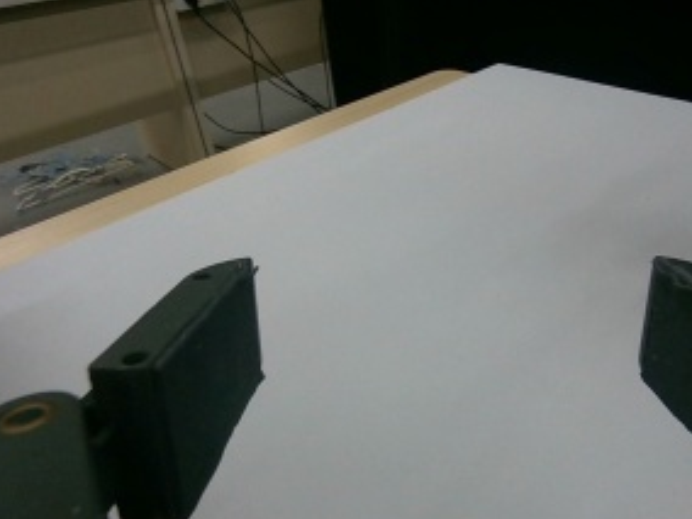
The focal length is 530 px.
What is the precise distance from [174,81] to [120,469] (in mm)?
1763

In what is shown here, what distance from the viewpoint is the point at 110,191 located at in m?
2.014

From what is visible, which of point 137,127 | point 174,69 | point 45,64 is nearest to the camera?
point 45,64

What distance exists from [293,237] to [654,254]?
250 millimetres

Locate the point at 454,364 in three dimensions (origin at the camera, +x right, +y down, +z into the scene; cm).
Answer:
(5.8, 5.5, 27.7)

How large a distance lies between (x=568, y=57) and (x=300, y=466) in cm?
106.1

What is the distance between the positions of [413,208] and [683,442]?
0.246m

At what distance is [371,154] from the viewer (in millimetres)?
496

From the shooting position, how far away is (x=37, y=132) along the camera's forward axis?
5.021 ft

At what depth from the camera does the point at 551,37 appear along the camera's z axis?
1.057m

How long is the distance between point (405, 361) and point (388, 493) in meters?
0.075

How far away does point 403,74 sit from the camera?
146.4 cm

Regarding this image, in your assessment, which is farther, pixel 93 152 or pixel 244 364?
pixel 93 152

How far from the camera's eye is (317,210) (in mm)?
423

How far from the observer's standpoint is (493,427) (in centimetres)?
24.1

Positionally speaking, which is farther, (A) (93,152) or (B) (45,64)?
(A) (93,152)

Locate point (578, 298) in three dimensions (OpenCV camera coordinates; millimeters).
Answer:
(139, 23, 301)

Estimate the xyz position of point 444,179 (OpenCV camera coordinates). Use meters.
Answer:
(0.084, -0.068, 0.439)

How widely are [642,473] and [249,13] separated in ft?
5.786

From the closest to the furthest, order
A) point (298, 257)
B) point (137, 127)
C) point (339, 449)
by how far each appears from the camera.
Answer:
point (339, 449)
point (298, 257)
point (137, 127)

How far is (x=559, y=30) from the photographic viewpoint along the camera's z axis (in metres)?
1.035

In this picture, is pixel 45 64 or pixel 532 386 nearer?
pixel 532 386

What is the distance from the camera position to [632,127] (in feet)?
1.563
